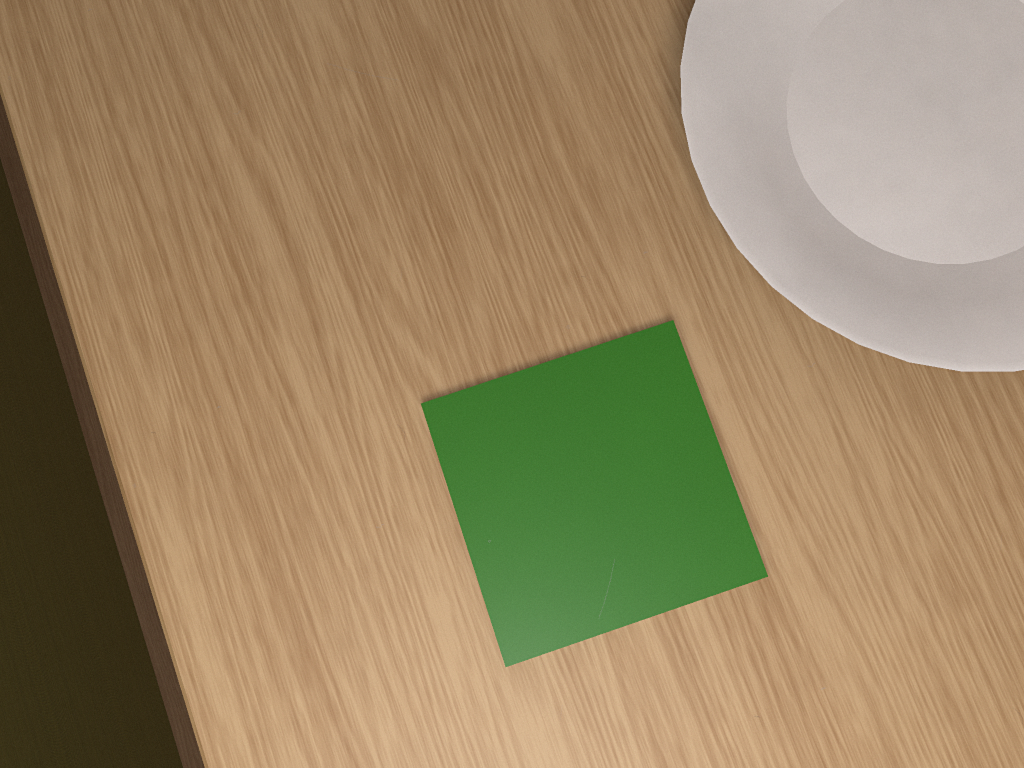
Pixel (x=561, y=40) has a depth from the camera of thirty-five centimetres.
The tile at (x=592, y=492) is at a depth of thirty-two centimetres.
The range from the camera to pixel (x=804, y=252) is thirty-two centimetres.
